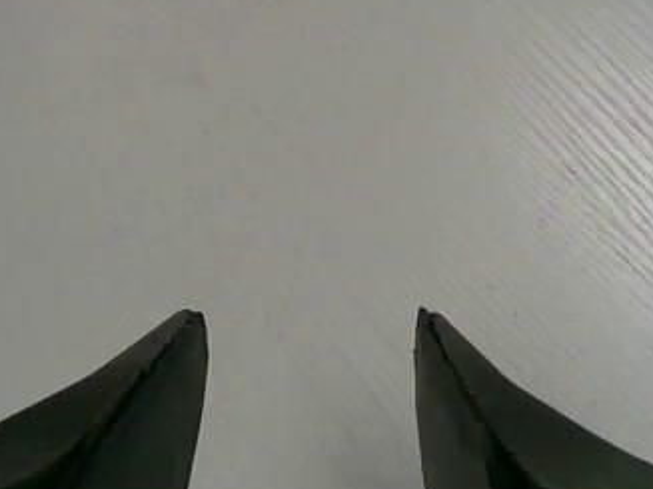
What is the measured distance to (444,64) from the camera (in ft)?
1.032

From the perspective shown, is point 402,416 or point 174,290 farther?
point 174,290

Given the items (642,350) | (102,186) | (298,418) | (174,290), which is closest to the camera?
(642,350)

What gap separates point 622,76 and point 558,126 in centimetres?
2.9

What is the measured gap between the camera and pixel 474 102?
12.08 inches

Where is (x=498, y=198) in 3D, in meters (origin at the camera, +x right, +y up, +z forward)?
(0.066, 0.018, 0.297)

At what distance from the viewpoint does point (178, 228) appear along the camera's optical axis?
352 millimetres

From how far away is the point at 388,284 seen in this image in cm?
30.9

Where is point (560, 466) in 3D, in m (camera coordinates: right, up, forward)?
(0.024, -0.022, 0.078)

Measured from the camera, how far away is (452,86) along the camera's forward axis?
0.312 m

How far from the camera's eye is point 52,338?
37.0cm

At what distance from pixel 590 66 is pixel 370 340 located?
13.4 cm

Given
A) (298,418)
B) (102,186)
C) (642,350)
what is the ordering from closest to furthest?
(642,350), (298,418), (102,186)

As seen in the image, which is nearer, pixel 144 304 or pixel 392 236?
pixel 392 236

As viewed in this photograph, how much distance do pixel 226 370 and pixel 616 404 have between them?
0.155m

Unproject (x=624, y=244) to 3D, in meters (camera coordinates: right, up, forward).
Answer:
(0.106, 0.000, 0.277)

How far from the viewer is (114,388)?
10.4 centimetres

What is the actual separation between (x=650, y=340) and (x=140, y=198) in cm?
22.6

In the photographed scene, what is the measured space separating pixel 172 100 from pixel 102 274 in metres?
0.087

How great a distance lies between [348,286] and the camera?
0.316 m

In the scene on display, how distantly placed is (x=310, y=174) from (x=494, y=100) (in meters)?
0.081

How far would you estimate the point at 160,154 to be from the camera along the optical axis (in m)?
0.362

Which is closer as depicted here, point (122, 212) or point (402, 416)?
point (402, 416)
